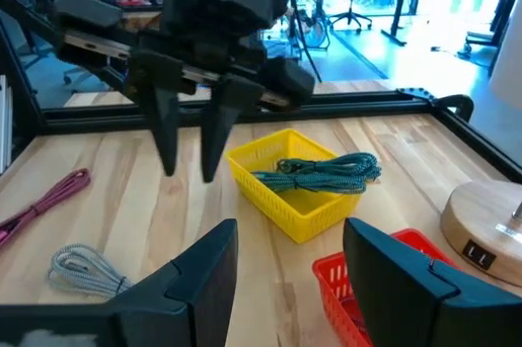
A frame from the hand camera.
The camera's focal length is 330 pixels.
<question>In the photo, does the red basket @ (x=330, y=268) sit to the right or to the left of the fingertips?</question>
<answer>Right.</answer>
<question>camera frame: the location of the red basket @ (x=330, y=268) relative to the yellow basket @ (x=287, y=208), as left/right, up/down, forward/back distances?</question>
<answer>Right: 3.4cm, down: 4.6cm and back: 5.8cm.</answer>
